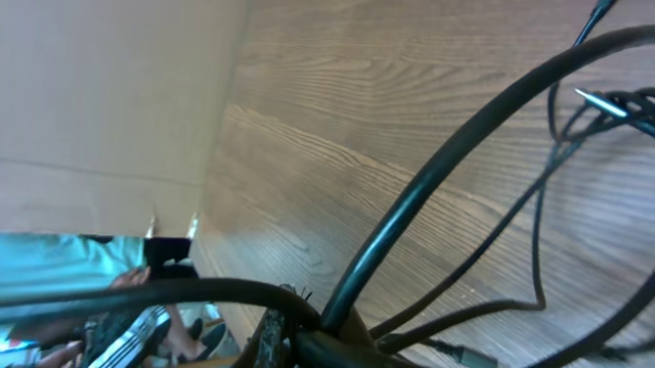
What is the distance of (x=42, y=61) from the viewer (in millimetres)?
627

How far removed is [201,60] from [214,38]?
0.203 ft

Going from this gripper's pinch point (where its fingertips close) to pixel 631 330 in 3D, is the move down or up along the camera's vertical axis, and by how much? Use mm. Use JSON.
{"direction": "down", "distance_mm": 68}

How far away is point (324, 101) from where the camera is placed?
51.4cm

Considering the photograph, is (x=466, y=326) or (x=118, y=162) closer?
(x=466, y=326)

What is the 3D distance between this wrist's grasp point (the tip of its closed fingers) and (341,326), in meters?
0.024

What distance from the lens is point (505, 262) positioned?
29.3 cm

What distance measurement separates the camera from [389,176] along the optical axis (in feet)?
1.318

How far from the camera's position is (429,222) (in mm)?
354

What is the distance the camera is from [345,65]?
488 mm

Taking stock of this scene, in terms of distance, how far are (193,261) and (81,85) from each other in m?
0.466

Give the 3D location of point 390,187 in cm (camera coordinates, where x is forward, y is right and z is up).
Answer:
(39.9, 7.9, -0.6)

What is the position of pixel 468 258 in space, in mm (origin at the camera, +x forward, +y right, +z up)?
(318, 138, -73)

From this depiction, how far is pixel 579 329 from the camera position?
24.8 centimetres

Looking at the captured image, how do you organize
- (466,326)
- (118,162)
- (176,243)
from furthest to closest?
(176,243)
(118,162)
(466,326)

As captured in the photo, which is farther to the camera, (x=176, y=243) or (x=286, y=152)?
(x=176, y=243)

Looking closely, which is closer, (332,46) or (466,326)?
(466,326)

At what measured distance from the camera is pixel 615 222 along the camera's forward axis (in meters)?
0.240

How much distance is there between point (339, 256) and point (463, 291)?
174 mm

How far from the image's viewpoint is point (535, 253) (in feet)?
0.904

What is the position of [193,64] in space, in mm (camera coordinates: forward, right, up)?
(776, -307, 276)

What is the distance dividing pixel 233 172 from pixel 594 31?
0.631 metres

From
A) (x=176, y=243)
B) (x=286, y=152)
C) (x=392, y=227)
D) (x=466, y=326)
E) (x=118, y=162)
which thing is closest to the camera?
(x=392, y=227)

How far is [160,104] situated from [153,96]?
0.023 metres

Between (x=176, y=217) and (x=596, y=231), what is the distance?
861mm

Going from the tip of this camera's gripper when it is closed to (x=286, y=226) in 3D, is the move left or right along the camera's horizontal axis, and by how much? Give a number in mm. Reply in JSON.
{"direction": "left", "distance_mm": 64}

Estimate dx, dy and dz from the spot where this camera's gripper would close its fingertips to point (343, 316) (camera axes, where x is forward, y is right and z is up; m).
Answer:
(-0.020, 0.004, 0.005)
